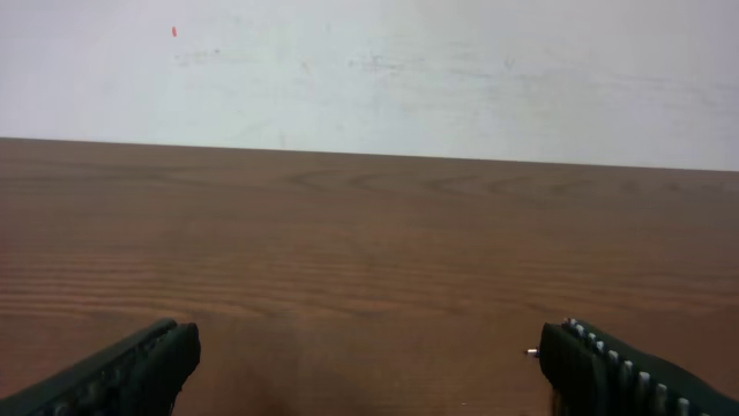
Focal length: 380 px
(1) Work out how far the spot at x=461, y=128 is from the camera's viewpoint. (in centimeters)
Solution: About 63.1 centimeters
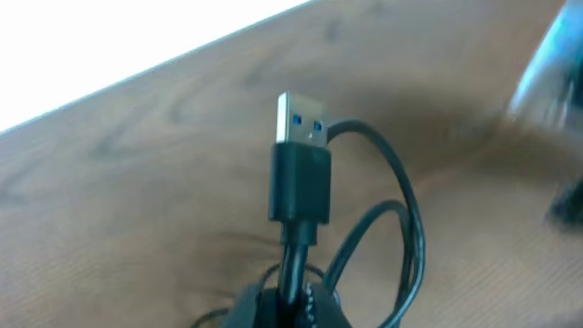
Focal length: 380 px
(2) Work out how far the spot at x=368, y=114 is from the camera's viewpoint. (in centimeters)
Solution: About 45.6 centimeters
